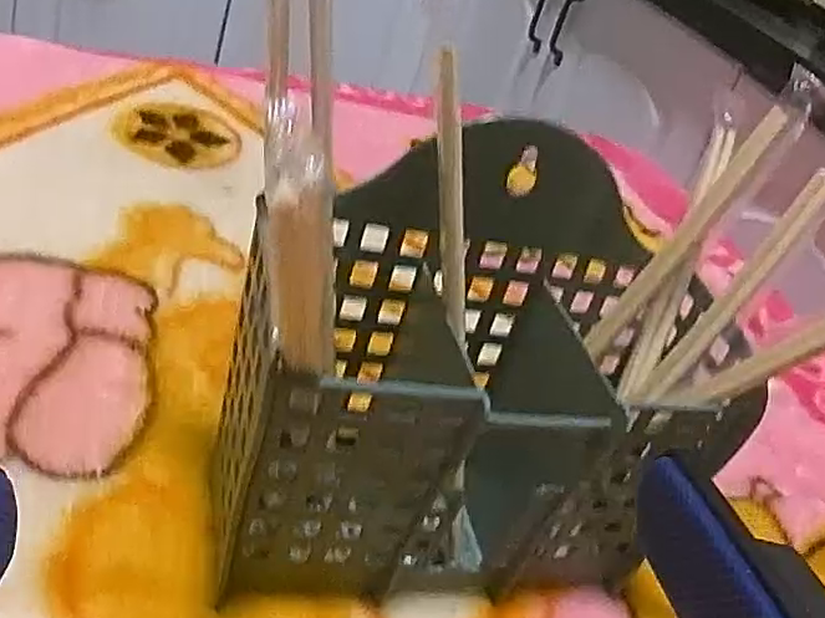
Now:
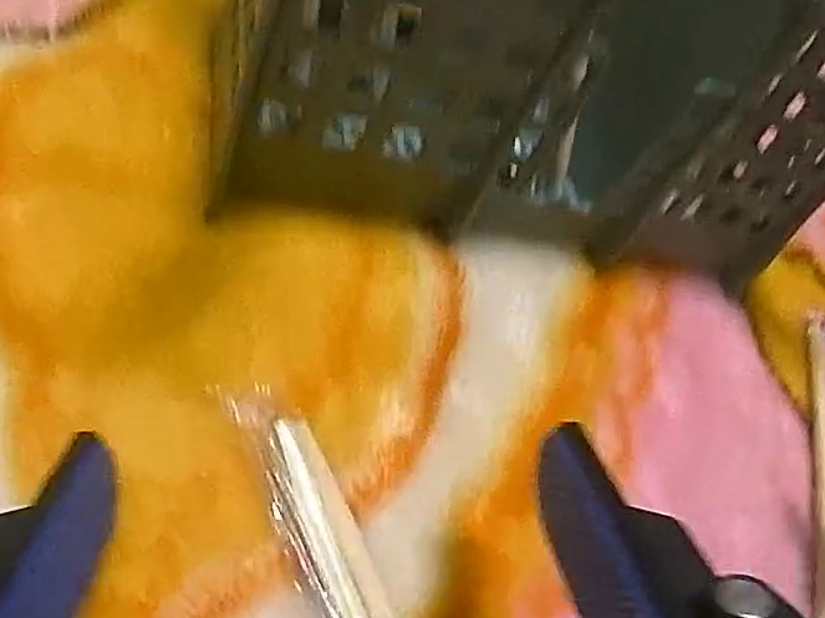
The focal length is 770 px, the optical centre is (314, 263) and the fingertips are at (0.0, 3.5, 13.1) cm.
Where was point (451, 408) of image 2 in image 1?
out of view
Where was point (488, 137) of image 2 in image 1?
[393, 544]
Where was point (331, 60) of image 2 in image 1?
[281, 523]
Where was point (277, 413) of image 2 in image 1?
out of view
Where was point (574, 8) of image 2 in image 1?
[433, 474]
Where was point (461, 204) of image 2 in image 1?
[383, 581]
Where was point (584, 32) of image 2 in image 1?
[446, 481]
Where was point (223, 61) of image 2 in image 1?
[217, 498]
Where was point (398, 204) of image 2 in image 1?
[342, 585]
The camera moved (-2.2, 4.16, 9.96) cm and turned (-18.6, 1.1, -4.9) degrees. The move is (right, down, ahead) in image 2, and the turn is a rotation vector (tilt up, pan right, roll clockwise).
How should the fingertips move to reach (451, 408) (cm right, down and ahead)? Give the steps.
Match in image 1: out of view, so can't triangulate
Depth ≈ 16.3 cm
Right of the camera ≈ 3.0 cm
Down from the camera ≈ 3.2 cm
Offset = (right, down, depth) − fingertips = (3.0, 3.2, 16.3) − (0.0, 3.5, 13.1) = (3.0, -0.3, 3.2) cm
Between the fingers? no
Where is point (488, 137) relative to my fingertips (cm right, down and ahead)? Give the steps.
Match in image 1: (393, 544)
Lens distortion: too large to triangulate
Depth ≈ 16.6 cm
Right of the camera = (x − centre x) × depth / focal length = (488 − 314) × 16.6 / 770 = 3.8 cm
Down from the camera = (y − centre y) × depth / focal length = (137 − 263) × 16.6 / 770 = -2.7 cm
Offset = (right, down, depth) − fingertips = (3.8, -2.7, 16.6) − (0.0, 3.5, 13.1) = (3.8, -6.2, 3.5) cm
Between the fingers? no
